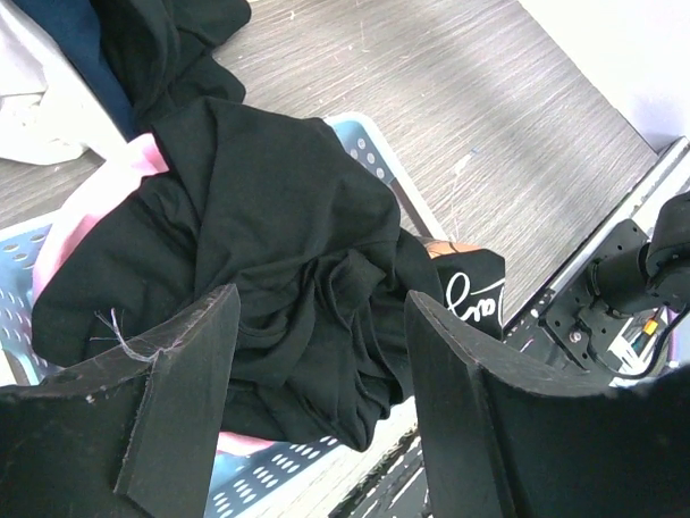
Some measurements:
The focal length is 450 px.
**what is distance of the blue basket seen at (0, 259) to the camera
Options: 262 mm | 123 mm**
262 mm

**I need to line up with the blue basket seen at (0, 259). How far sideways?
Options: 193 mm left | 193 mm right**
193 mm left

